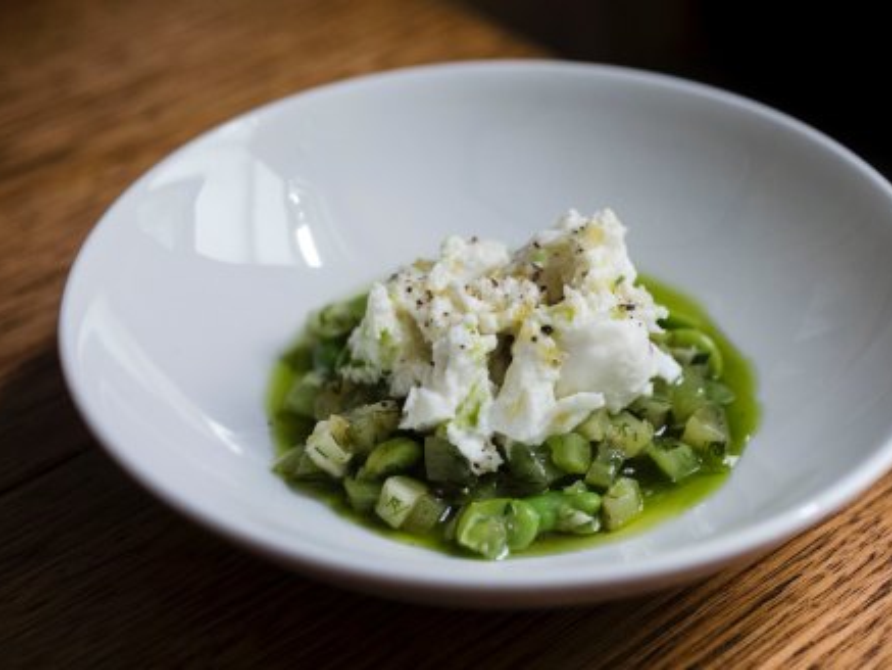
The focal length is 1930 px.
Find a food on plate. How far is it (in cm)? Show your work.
Pixel: (513, 395)
Endpoints: (272, 411), (750, 378)
Size in pixels = √((750 − 272)² + (411 − 378)²) = 479 px
Actual size ≈ 11.7 cm
Depth = focal length × actual size ÷ size in pixels = 1930 × 11.7 ÷ 479 = 47.1 cm
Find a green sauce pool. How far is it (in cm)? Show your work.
Pixel: (652, 485)
Endpoints: (288, 485), (758, 419)
Size in pixels = √((758 − 288)² + (485 − 419)²) = 475 px
Actual size ≈ 12.0 cm
Depth = focal length × actual size ÷ size in pixels = 1930 × 12.0 ÷ 475 = 48.8 cm
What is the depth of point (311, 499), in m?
0.461
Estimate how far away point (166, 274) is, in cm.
50.9
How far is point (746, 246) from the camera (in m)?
0.536
